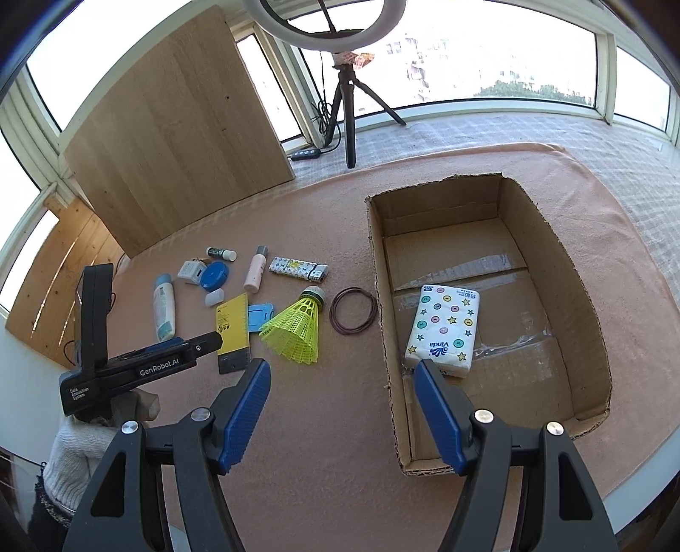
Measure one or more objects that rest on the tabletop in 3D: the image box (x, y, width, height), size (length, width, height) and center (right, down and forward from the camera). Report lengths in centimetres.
- yellow shuttlecock: [259, 286, 66, 78]; [7.7, 5.3, 5.3]; [-3.2, 4.6, 24.9] cm

